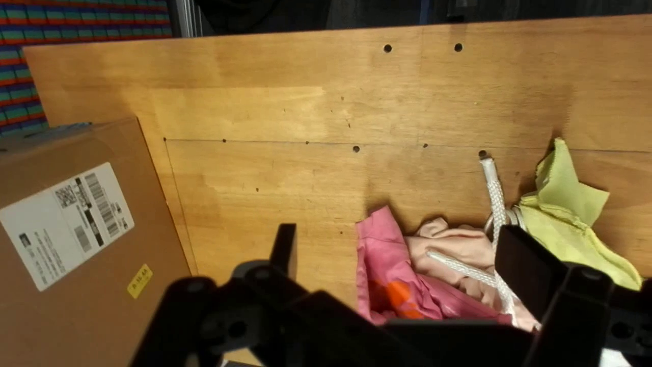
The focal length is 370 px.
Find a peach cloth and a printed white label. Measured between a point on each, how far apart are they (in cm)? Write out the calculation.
Peach cloth: at (462, 242), depth: about 47.8 cm
Printed white label: at (64, 222), depth: about 44.4 cm
Gap across the image: about 48.6 cm
Depth gap = 47.8 - 44.4 = 3.4 cm
Total distance = sqrt(gap across the image^2 + depth gap^2) = sqrt(48.6^2 + 3.4^2) = 48.7 cm
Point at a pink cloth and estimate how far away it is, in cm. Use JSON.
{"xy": [399, 293], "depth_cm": 49.2}
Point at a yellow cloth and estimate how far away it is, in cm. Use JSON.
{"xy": [560, 226], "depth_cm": 39.0}
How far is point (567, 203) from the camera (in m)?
0.426
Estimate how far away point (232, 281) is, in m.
0.119
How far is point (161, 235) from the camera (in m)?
0.601
